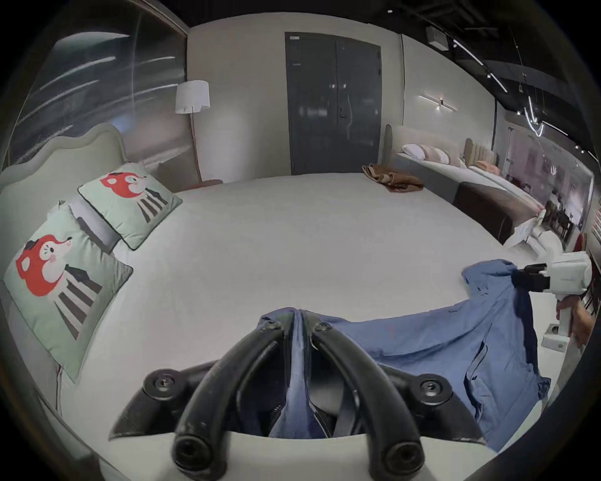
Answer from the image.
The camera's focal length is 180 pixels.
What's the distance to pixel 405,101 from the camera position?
199 centimetres

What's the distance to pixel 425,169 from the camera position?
175 centimetres

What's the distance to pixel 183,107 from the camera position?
117 centimetres

